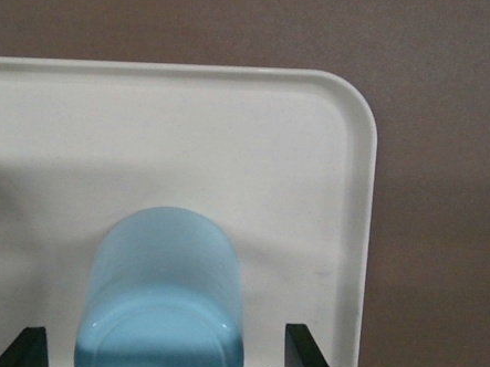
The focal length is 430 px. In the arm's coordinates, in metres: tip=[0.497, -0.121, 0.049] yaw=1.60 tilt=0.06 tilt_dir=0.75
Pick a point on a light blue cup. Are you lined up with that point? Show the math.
Light blue cup: at (158, 343)
Where the gripper would land: (167, 335)
Offset right in the picture ≈ -0.002 m
Offset up in the picture ≈ 0.014 m
Picture right, in the arm's axes = (cos(yaw), sin(yaw)) = (cos(1.60), sin(1.60)) = (-0.029, 1.000)
Picture up, in the arm's axes = (-sin(yaw), cos(yaw)) = (-1.000, -0.029)
Move = offset right * picture right + offset up * picture up = -0.002 * (-0.029, 1.000) + 0.014 * (-1.000, -0.029) = (-0.014, -0.002) m
Goal = tip + move = (0.497, -0.121) + (-0.014, -0.002) = (0.483, -0.123) m
Length of the move = sqrt((-0.014)^2 + (-0.002)^2) = 0.014 m
Lined up (within 0.02 m)? 0.014 < 0.02, so yes
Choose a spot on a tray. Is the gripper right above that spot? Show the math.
Tray: at (34, 151)
Where the gripper would land: (167, 335)
Offset right in the picture ≈ -0.064 m
Offset up in the picture ≈ 0.068 m
Picture right, in the arm's axes = (cos(yaw), sin(yaw)) = (cos(1.60), sin(1.60)) = (-0.029, 1.000)
Picture up, in the arm's axes = (-sin(yaw), cos(yaw)) = (-1.000, -0.029)
Move = offset right * picture right + offset up * picture up = -0.064 * (-0.029, 1.000) + 0.068 * (-1.000, -0.029) = (-0.066, -0.066) m
Goal = tip + move = (0.497, -0.121) + (-0.066, -0.066) = (0.431, -0.187) m
Length of the move = sqrt((-0.066)^2 + (-0.066)^2) = 0.093 m
Lined up (within 0.02 m)? 0.093 >= 0.02, so no
